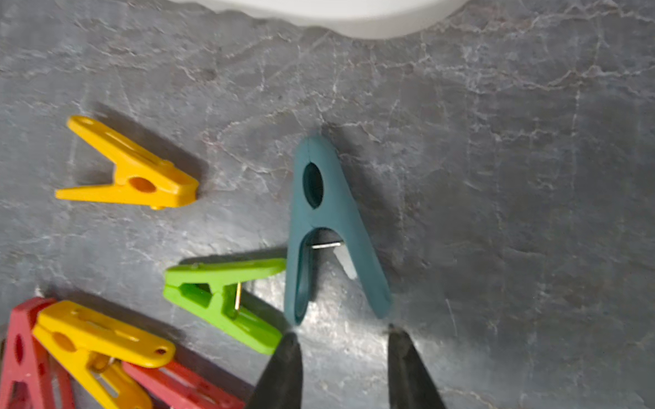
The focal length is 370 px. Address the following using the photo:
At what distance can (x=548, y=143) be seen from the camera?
0.12 m

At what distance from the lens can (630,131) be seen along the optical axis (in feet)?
0.36

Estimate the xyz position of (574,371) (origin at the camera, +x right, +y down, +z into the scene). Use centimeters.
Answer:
(7.8, 4.8, 12.5)

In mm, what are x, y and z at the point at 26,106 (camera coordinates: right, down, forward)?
(-129, -40, 160)

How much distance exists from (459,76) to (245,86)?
0.250ft

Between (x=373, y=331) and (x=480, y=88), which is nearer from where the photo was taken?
(x=480, y=88)

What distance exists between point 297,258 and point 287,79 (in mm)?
59

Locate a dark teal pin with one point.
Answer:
(323, 219)

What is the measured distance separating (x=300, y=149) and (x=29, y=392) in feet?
0.51

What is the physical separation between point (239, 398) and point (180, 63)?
122mm

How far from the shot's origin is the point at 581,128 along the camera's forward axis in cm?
11.3

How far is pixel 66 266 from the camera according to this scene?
0.544 ft

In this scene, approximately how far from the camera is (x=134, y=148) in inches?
5.70

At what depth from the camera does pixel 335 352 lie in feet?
0.47

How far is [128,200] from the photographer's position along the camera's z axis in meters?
0.14

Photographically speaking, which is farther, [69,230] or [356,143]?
[69,230]

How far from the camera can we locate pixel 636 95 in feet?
0.35

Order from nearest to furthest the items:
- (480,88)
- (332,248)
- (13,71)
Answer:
(480,88) < (332,248) < (13,71)
